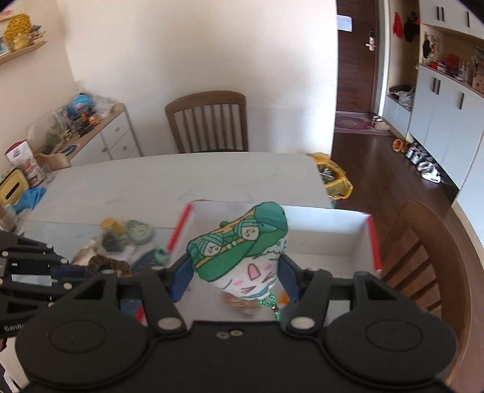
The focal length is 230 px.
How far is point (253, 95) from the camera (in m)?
1.14
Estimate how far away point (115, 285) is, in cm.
7.6
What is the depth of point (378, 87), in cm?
215.9
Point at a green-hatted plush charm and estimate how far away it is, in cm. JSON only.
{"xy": [242, 257], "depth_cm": 12.9}
